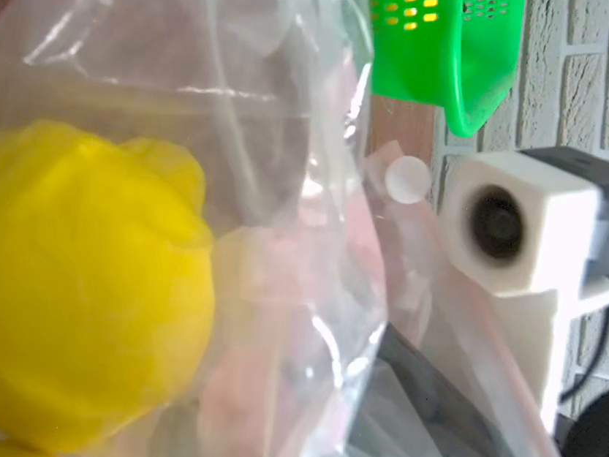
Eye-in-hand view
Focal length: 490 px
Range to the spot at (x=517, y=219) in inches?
5.6

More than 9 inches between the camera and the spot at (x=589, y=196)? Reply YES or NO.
NO.

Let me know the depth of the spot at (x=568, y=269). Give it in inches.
5.7

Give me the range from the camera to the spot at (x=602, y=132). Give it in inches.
23.6

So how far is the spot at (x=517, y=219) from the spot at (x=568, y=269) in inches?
0.8

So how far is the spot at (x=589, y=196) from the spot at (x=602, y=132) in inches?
21.3

